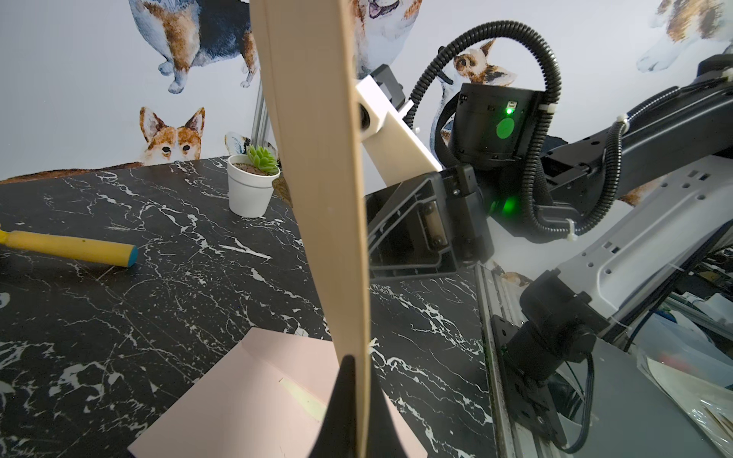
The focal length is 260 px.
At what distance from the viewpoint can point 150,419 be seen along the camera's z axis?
203mm

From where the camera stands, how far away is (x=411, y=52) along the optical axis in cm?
61.8

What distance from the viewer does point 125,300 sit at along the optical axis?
272 millimetres

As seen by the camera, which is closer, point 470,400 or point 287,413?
point 287,413

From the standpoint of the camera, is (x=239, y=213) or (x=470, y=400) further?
(x=239, y=213)

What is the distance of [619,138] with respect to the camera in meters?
0.22

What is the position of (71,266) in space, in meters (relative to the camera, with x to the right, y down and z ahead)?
(-0.315, 0.045, 0.281)

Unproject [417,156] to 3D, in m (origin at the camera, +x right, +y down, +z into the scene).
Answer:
(0.041, -0.044, 0.182)

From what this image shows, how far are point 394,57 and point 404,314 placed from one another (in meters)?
0.57

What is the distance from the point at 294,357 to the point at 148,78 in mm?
548

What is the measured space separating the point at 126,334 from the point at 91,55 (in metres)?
0.43

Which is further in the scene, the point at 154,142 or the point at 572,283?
the point at 154,142

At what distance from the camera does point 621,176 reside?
0.23m

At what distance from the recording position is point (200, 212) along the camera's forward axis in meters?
0.44

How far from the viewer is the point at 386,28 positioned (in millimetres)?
619

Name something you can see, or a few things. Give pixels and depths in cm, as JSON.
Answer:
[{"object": "pink sheet", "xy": [246, 396], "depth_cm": 23.9}]

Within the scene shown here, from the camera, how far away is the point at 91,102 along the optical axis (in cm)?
42.2

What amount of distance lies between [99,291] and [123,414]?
134 millimetres
